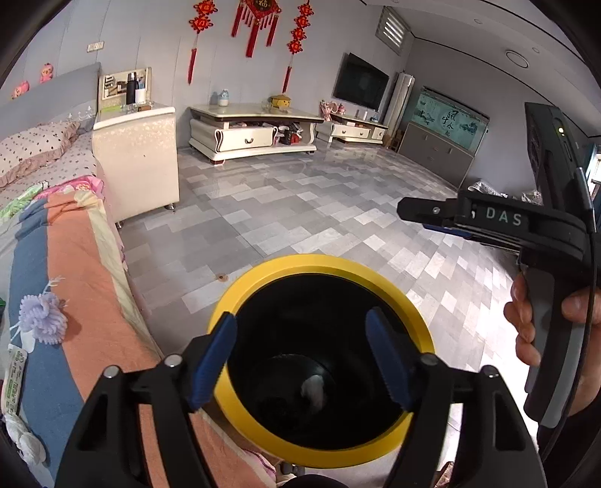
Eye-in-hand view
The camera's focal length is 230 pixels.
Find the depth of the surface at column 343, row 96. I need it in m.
3.058 meters
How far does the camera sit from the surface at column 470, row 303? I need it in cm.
118.8 centimeters
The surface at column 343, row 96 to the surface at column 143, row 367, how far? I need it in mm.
4048 millimeters
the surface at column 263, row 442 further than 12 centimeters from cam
yep
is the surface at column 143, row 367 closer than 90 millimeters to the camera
nope
